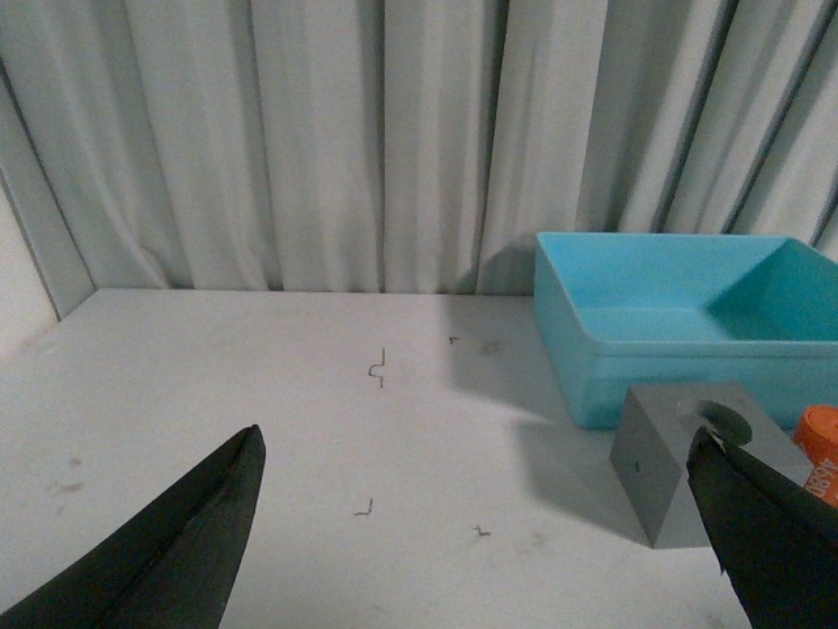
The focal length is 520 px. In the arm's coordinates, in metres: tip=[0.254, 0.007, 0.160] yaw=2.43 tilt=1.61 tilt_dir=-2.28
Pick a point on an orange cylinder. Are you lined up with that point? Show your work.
Orange cylinder: pixel (816, 435)
Where the gripper would land if it went straight down: below the image
Error right in the image ≈ 0.277 m
Error up in the image ≈ 0.206 m
Image right, in the arm's axes = (cos(yaw), sin(yaw)) = (cos(2.43), sin(2.43)) = (-0.757, 0.653)
Image up, in the arm's axes = (-sin(yaw), cos(yaw)) = (-0.653, -0.757)
Move = error right × image right + error up × image up = 0.277 × (-0.757, 0.653) + 0.206 × (-0.653, -0.757) = (-0.344, 0.025) m
Goal = tip + move = (0.254, 0.007) + (-0.344, 0.025) = (-0.090, 0.032) m
Length of the move = √((-0.344)² + 0.025²) = 0.345 m
Lined up (within 0.02 m)? 0.345 ≥ 0.02, so no
